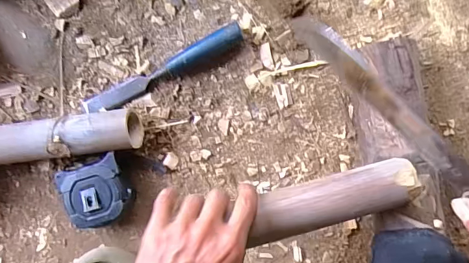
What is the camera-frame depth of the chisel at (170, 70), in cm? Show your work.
Edges: (85, 112), (241, 30)
True size across the view ≈ 21.7 cm
Size in the image = √((241 − 85)² + (112 − 30)²) = 176 px
Focal length ≈ 390 px
Distance = focal length × true size / size in the image = 390 × 21.7 / 176 = 48.1 cm
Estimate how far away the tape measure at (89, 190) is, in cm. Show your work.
Edges: (66, 211), (130, 186)
True size across the view ≈ 8.5 cm
Size in the image = √((130 − 66)² + (211 − 186)²) = 69 px
Distance = focal length × true size / size in the image = 390 × 8.5 / 69 = 48.0 cm
